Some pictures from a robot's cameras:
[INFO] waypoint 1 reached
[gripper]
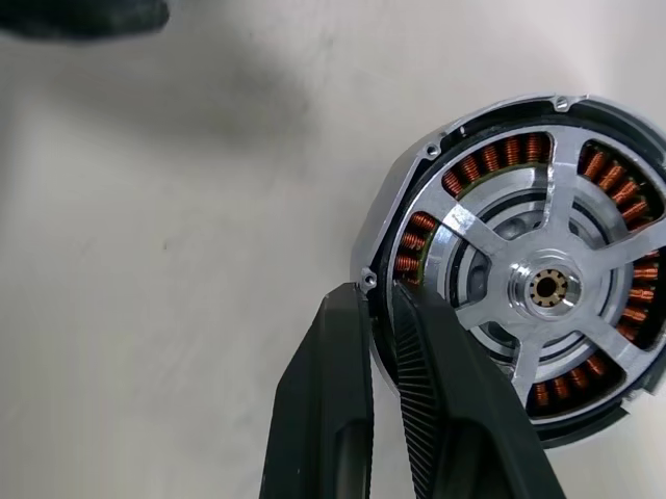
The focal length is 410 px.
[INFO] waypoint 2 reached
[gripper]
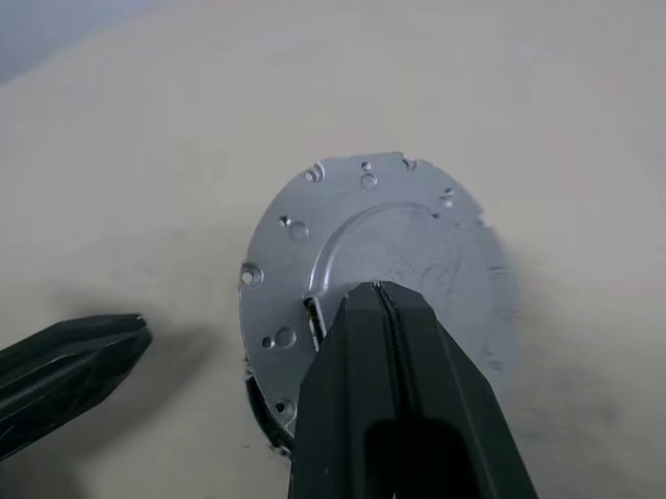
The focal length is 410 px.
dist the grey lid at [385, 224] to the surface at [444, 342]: 4.9 cm
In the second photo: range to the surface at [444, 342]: 6.9 cm
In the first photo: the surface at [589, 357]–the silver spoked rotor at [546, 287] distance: 2.3 cm
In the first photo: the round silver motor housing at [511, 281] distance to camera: 9.2 cm
